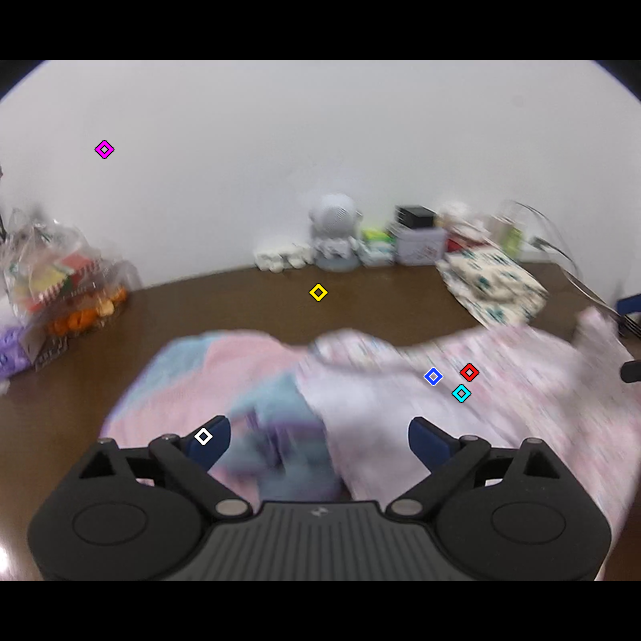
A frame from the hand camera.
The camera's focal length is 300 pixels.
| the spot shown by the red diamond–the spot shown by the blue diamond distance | 1.9 inches |
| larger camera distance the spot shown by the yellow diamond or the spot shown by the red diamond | The spot shown by the yellow diamond |
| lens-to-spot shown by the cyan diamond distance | 10.2 inches |
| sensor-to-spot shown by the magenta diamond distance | 13.7 inches |
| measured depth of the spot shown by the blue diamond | 10.4 inches |
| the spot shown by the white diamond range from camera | 4.3 inches |
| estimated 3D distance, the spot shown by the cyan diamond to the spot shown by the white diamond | 9.2 inches |
